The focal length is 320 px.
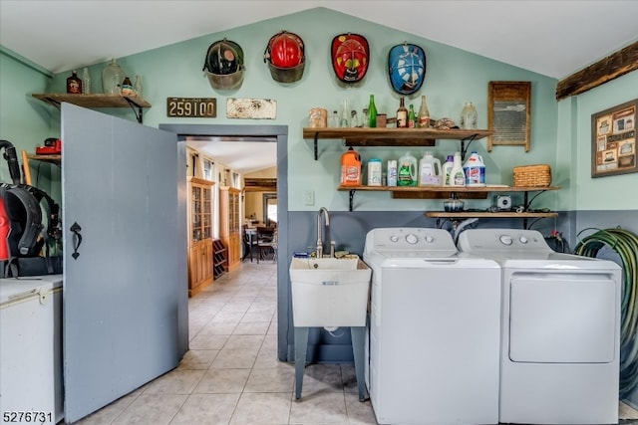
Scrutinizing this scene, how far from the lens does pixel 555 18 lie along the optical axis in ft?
6.31

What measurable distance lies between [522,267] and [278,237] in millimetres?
1606

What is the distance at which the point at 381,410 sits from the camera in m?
1.74

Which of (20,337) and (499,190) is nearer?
(20,337)

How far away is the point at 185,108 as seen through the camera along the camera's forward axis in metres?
2.43

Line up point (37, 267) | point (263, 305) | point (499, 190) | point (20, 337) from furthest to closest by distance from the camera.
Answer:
point (263, 305)
point (499, 190)
point (37, 267)
point (20, 337)

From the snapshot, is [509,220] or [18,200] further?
[509,220]

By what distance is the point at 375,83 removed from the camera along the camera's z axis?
8.07ft

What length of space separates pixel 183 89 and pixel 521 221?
2.82 metres

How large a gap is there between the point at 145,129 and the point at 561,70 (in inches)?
120

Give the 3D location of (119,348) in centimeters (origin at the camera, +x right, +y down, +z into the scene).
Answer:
(-126, 86, 201)

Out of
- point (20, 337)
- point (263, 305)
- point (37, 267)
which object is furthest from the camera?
point (263, 305)

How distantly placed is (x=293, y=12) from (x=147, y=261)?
212 cm

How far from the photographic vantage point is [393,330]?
5.67 ft

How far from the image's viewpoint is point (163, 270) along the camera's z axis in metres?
2.32

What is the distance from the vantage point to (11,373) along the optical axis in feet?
5.00

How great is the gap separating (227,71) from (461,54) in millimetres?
1780

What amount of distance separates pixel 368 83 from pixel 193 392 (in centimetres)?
252

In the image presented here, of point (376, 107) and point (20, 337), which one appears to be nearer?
point (20, 337)

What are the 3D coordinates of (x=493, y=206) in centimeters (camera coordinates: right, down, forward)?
(132, -5, 241)

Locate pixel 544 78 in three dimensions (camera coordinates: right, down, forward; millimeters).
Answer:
(1762, -1050, 2484)

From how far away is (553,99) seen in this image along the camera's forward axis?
2.49 metres

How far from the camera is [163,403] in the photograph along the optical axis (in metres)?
1.98
